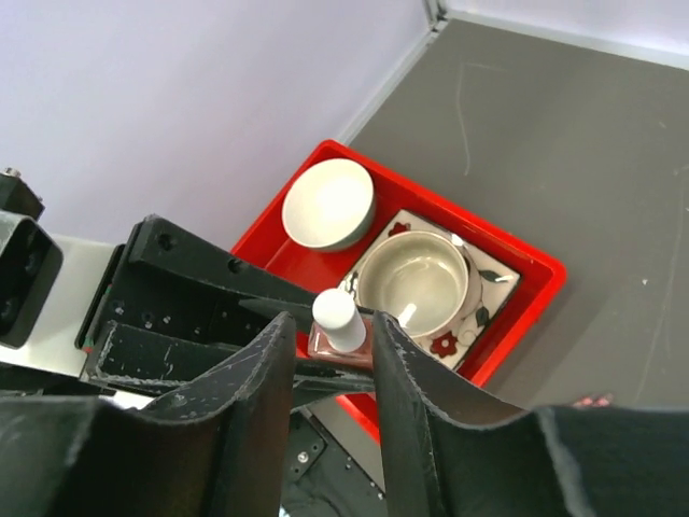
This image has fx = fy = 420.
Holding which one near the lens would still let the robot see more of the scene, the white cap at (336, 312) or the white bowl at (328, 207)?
The white cap
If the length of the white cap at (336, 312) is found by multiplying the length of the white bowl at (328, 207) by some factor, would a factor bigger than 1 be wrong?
Yes
